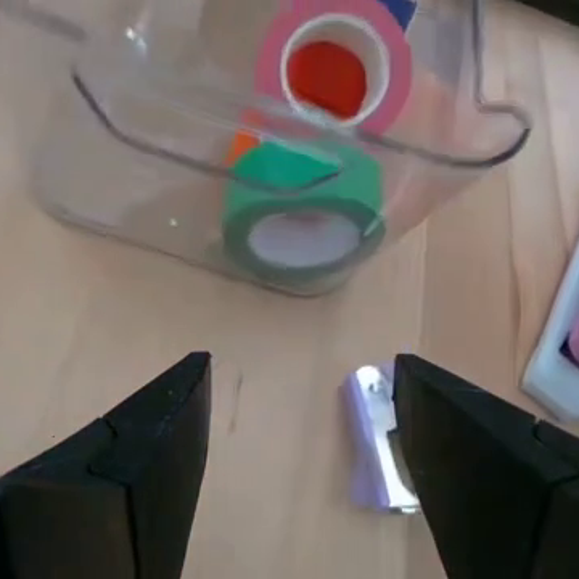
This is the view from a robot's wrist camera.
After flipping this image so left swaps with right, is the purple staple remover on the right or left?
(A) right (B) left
B
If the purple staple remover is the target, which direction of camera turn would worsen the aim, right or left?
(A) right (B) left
B
